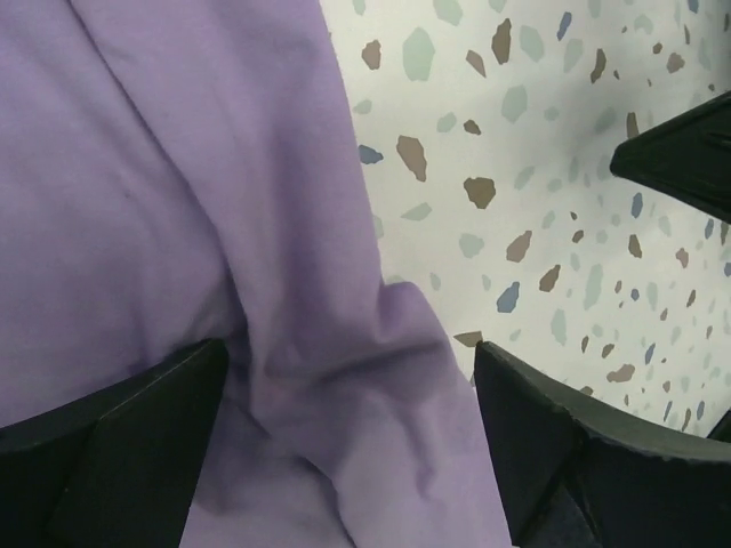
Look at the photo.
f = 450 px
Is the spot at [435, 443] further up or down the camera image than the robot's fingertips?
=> Down
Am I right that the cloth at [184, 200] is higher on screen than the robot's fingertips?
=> Yes
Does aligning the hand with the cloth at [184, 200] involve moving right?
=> No
